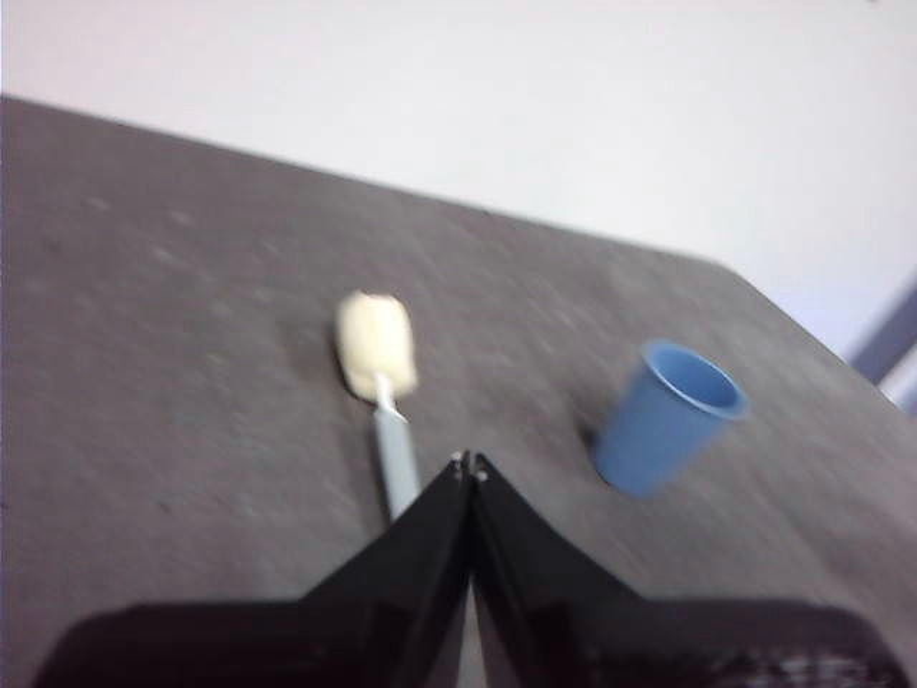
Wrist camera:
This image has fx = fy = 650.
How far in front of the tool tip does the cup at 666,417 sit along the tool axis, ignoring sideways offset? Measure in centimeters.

Around 30.7cm.

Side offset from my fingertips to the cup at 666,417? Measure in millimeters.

142mm to the right.

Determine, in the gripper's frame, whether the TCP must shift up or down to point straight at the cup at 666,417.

Down.

